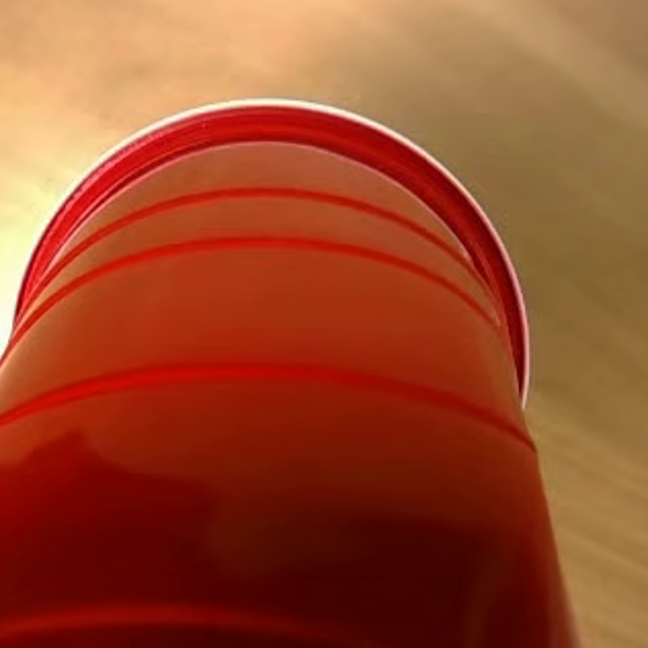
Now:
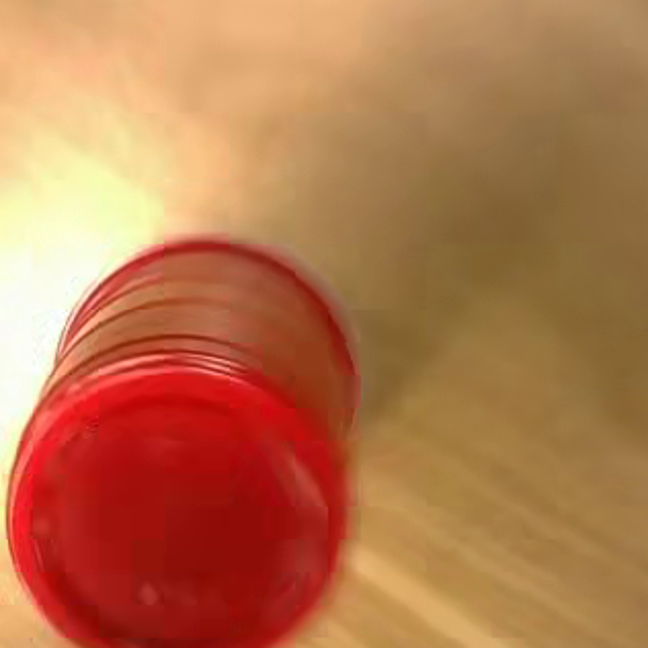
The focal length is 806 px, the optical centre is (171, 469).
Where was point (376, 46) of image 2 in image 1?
[276, 52]
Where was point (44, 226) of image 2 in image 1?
out of view
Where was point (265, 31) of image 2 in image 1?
[172, 46]
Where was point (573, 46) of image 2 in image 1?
[460, 39]
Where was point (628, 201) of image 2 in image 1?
[528, 181]
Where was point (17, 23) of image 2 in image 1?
out of view
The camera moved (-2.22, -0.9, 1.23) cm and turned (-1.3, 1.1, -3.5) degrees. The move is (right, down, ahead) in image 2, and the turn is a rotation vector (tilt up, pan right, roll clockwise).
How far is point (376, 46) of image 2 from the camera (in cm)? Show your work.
Same point in image 1: (276, 52)
Lens distortion: too large to triangulate
Estimated depth ≈ 21.7 cm
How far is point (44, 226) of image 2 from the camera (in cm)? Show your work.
Same point in image 1: out of view, so can't triangulate
Estimated depth ≈ 23.9 cm
